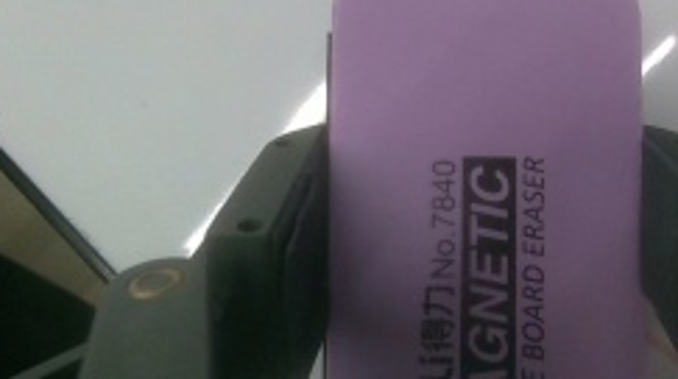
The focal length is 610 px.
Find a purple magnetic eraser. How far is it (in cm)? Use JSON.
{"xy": [484, 333], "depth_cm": 9.4}
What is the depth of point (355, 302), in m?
0.096
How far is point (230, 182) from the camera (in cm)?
12.5
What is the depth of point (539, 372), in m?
0.091
